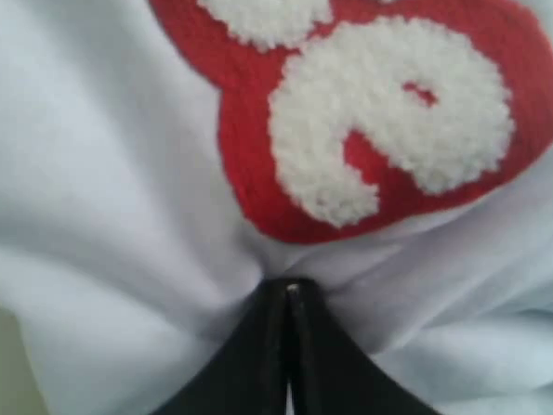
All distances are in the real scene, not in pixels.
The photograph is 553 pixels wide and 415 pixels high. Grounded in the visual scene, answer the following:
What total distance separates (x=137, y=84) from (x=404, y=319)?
7.8 cm

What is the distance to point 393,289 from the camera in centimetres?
10.7

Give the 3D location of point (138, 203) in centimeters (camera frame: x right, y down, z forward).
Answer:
(-3.0, -0.1, 9.9)

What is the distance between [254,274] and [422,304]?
0.04 meters

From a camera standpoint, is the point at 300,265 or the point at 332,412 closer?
the point at 332,412

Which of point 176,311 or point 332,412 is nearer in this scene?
point 332,412

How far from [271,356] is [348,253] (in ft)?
0.11

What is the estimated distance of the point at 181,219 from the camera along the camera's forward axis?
102 millimetres

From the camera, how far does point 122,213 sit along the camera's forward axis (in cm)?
9.8

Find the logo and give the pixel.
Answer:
[387, 110]

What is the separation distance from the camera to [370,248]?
0.11 meters

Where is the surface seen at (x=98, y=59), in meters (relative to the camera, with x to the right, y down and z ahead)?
(-0.036, -0.030, 0.092)

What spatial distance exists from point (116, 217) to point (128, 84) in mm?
28

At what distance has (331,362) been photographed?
0.08 meters

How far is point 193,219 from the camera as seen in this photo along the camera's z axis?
4.03 inches

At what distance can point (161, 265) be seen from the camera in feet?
0.34

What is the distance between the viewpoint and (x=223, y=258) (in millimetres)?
105
